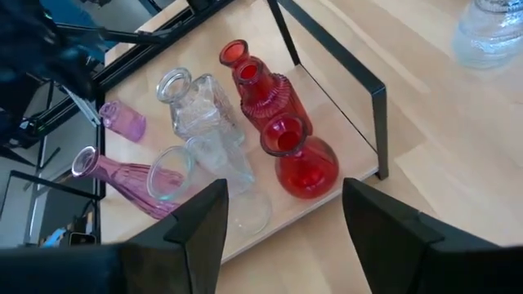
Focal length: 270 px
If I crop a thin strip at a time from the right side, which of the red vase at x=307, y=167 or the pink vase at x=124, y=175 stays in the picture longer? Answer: the pink vase
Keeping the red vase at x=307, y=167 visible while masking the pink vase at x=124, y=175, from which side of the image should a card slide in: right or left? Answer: left
